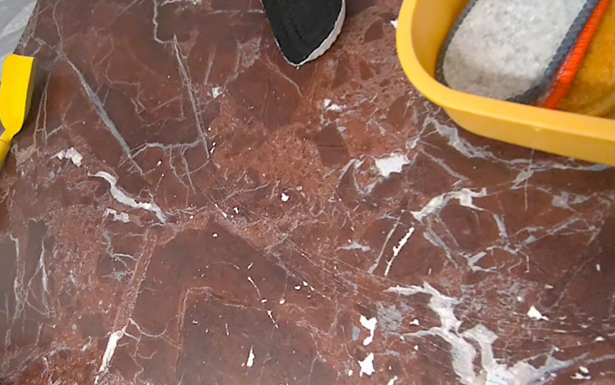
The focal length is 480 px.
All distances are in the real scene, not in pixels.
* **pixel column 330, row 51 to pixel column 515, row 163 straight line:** 156 mm
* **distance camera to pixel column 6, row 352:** 443 mm
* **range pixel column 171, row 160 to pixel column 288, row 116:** 117 mm
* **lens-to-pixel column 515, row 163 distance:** 313 mm
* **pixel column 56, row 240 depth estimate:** 461 mm
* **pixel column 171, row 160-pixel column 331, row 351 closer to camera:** pixel column 331, row 351
